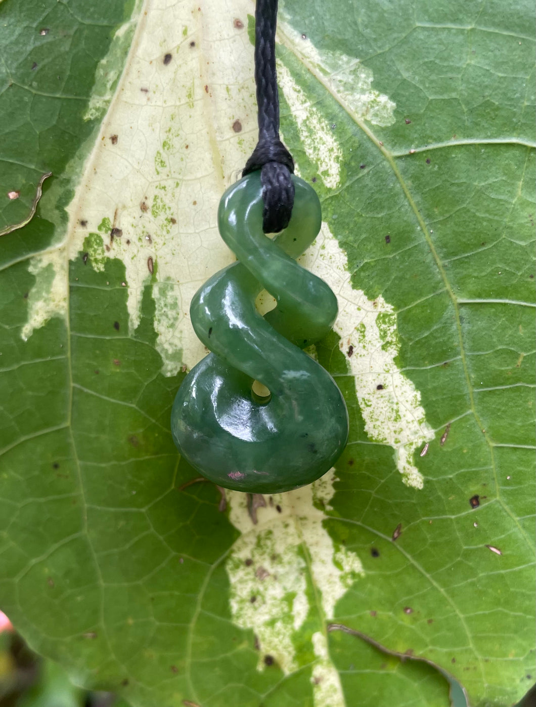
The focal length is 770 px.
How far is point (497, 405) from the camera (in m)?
0.126
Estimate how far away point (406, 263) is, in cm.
12.4
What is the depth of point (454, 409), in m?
0.126
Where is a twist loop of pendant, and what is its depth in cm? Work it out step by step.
Location: (262, 356)
Edges: (256, 172), (256, 491)
Span in the image = 491 - 172 = 319 px
Real span ~ 4.5 cm
Depth = focal length * real span / span in the image = 770 * 4.5 / 319 = 10.9 cm
